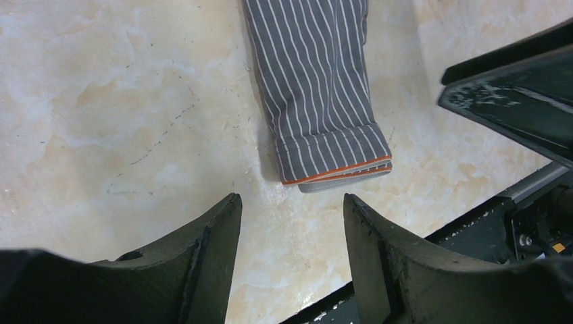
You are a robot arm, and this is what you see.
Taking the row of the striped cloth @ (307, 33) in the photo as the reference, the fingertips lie below it.
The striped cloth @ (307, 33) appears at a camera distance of 7.3 inches.
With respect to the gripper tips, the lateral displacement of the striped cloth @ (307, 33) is 0.4 inches to the right.
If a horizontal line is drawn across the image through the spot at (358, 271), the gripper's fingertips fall above it.
